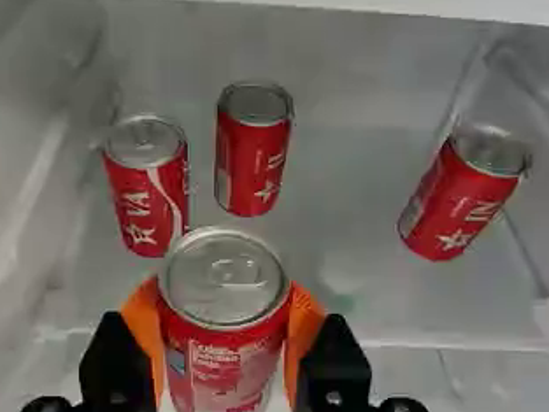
Which is further off, the red can at (225,360) or the lone can at (458,200)? My answer is the lone can.
For point (235,398) and point (339,90), which is farther from the camera? Point (339,90) is more distant.
Give me the range from the camera to point (500,134). [centimetres] Looks like 31.2 cm.
What depth would a depth sensor at the camera report for point (0,269), in centimetres? Estimated at 22.5 cm.
So how far away from us is point (462,169) in this picture, in centimetres? Estimated at 29.7 cm.
